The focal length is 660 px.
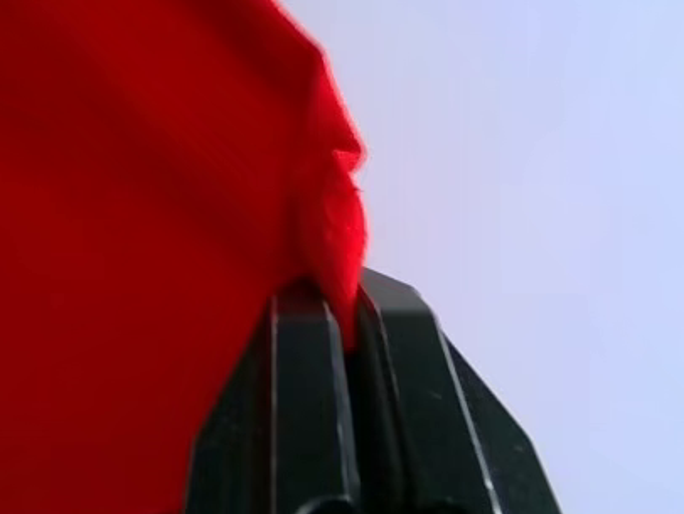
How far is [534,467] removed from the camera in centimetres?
6.6

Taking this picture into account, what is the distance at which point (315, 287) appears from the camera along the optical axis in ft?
0.274

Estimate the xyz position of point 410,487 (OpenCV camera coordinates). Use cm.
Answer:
(0.6, 2.1, 6.0)

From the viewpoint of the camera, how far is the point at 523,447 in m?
0.067

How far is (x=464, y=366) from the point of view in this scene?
74 mm

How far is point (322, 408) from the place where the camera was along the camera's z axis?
65 mm

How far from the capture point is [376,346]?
7.3 centimetres

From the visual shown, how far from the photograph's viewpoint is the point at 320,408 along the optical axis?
65 millimetres

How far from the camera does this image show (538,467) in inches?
2.62

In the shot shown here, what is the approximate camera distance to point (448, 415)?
0.219 feet
